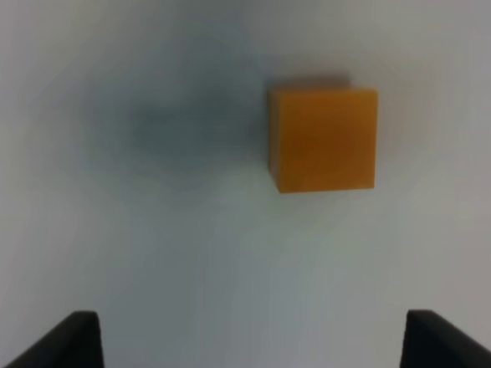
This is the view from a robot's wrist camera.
image from the wrist: is it up or down to get on the orange block
a: up b: down
Answer: a
Would the orange block remain out ahead of the end effector after it moves 60 millimeters forward?
a: Yes b: No
Answer: a
Sideways adjustment for the orange block?
a: 30 millimeters to the left b: 30 millimeters to the right
Answer: b
